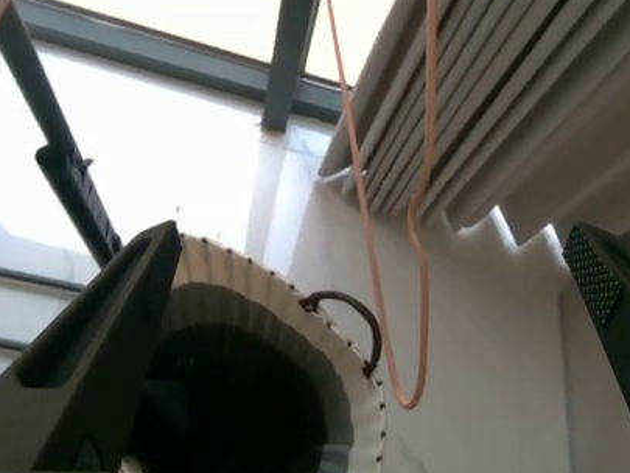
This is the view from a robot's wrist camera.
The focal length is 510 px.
The spot at x=232, y=148 appears at a camera distance of 4.1 ft.
distance from the spot at x=546, y=459 to the spot at x=24, y=193 is roughly 4.8 ft
The range from the camera to the spot at x=42, y=305 is 3.5 ft.
